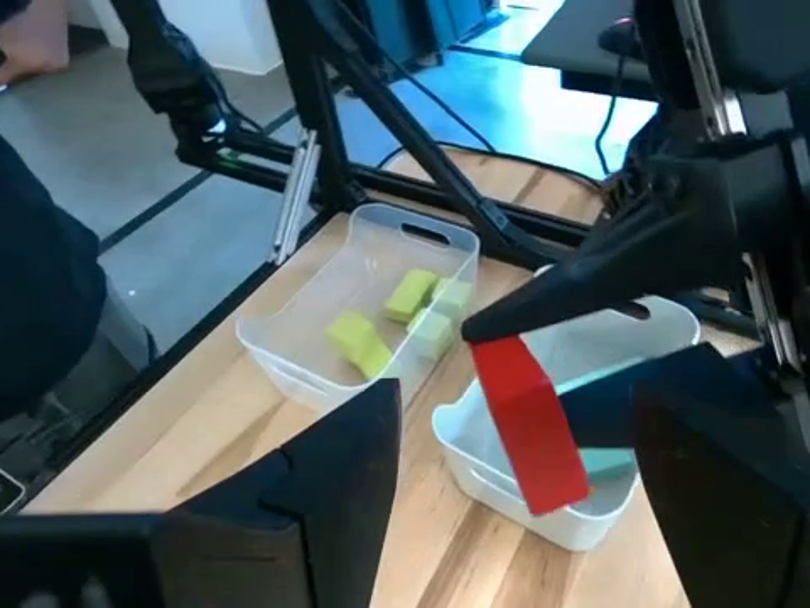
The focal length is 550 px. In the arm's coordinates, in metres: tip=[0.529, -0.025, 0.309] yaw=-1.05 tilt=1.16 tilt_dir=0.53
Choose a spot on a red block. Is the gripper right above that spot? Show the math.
Red block: at (517, 385)
Going straight down, the gripper lands at: (520, 420)
Error right in the picture ≈ 0.000 m
Error up in the picture ≈ 0.008 m
Picture right, in the arm's axes = (cos(yaw), sin(yaw)) = (cos(-1.05), sin(-1.05)) = (0.498, -0.867)
Picture up, in the arm's axes = (-sin(yaw), cos(yaw)) = (0.867, 0.498)
Move = error right × picture right + error up × picture up = 0.000 × (0.498, -0.867) + 0.008 × (0.867, 0.498) = (0.007, 0.004) m
Goal = tip + move = (0.529, -0.025) + (0.007, 0.004) = (0.536, -0.021) m
Length of the move = √(0.007² + 0.004²) = 0.008 m
Lined up (within 0.02 m)? 0.008 < 0.02, so yes
